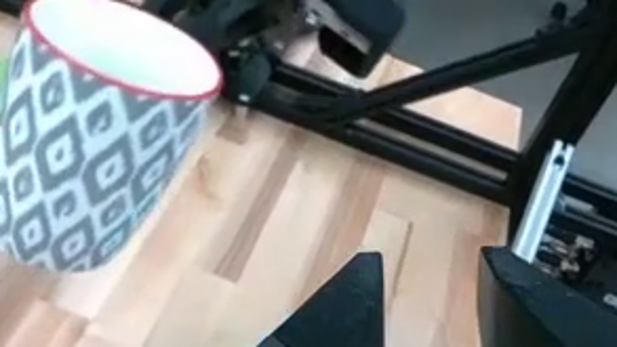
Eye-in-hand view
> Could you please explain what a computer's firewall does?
A firewall monitors network traffic and blocks connections that its rules don't allow.
> What's the spatial distance between the surface at (x=15, y=156) and the surface at (x=434, y=259)? Answer in mm. Leave out the unit.
448
> Compute the depth of the mug at (x=95, y=133) in camera coordinates. Answer in mm. Leave out the unit.
280
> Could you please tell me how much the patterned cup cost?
Sorry, the photo can't show that.
> Ranking the surface at (x=15, y=156) and the surface at (x=405, y=36) by distance from the camera, which comes out farther?
surface at (x=405, y=36)
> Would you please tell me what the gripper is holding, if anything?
The gripper doesn't appear to be holding anything.
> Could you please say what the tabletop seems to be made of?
It seems to be made of wood.
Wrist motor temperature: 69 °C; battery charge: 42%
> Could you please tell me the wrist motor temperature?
It's 69 °C.
> Based on this photo, what's the distance between the mug at (x=95, y=133) and the surface at (x=592, y=160)? Answer in mm. Leave out the unit.
1998
